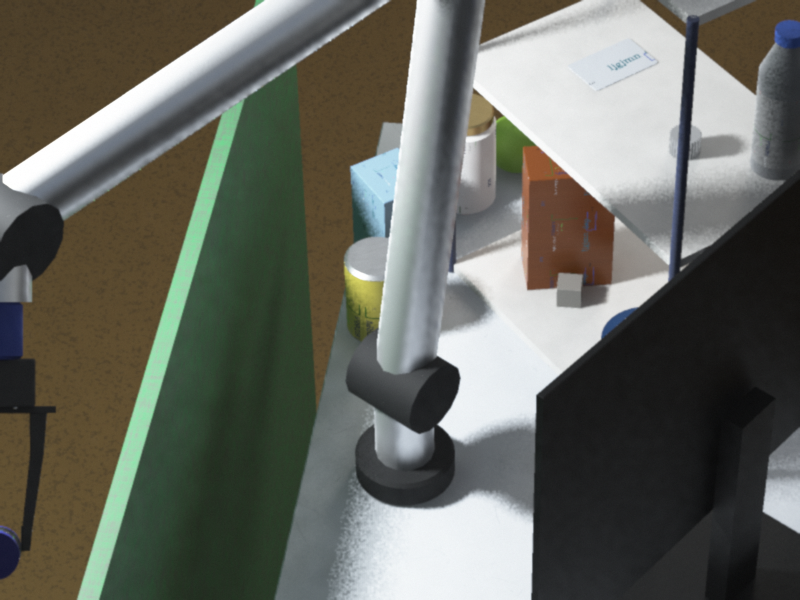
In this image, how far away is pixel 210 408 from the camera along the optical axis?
289.1 cm

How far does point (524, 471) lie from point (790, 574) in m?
0.318

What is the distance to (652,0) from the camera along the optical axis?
465.5 centimetres

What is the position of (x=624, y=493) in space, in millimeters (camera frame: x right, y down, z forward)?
(210, 181, 2444)

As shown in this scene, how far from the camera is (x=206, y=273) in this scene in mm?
2801

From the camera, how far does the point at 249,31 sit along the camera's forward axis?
237.2 cm

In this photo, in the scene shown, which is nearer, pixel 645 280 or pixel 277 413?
pixel 645 280

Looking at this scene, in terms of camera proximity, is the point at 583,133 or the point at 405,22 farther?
the point at 405,22

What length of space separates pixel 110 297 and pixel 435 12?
1.731 metres

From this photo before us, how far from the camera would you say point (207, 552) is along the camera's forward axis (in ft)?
9.667

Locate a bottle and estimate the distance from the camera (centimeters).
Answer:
(778, 107), 265.9 centimeters

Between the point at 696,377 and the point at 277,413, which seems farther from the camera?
the point at 277,413

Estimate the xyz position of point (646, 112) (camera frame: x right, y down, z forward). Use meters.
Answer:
(0.266, -0.202, 2.811)

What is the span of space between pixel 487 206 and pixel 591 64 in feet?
1.161

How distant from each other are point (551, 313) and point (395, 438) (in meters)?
0.327

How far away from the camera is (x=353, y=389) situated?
9.103ft

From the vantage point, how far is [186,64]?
7.757 ft

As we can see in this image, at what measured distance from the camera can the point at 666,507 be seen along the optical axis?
2.538 m
